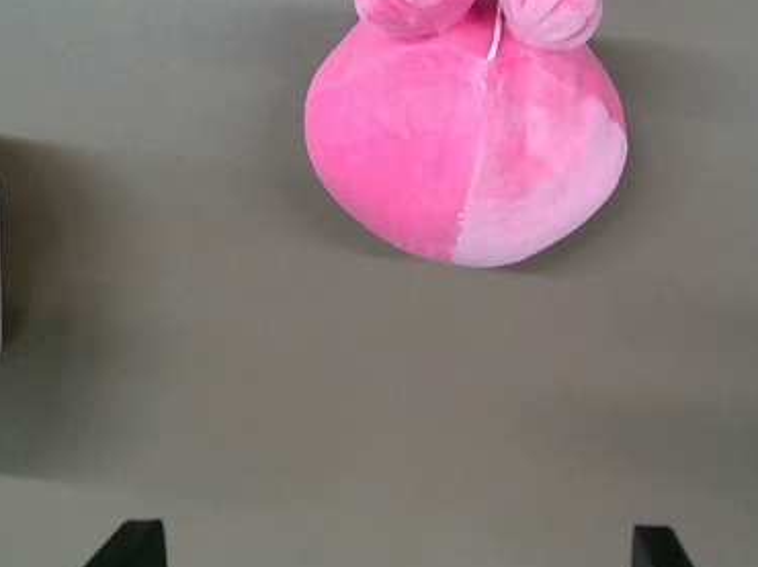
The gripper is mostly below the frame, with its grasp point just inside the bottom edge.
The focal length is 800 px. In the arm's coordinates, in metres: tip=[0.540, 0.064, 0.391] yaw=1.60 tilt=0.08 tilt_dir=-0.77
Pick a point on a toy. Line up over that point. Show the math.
Toy: pixel (468, 144)
Where the gripper would land: (467, 269)
Error right in the image: about 0.003 m
Error up in the image: about 0.074 m
Image right, in the arm's axes = (cos(yaw), sin(yaw)) = (cos(1.60), sin(1.60)) = (-0.029, 1.000)
Image up, in the arm's axes = (-sin(yaw), cos(yaw)) = (-1.000, -0.029)
Move = error right * image right + error up * image up = 0.003 * (-0.029, 1.000) + 0.074 * (-1.000, -0.029) = (-0.074, 0.001) m
New position = tip + move = (0.540, 0.064) + (-0.074, 0.001) = (0.466, 0.065) m
Length of the move = sqrt((-0.074)^2 + 0.001^2) = 0.074 m
Lined up before moving (within 0.02 m)? 0.074 >= 0.02, so no
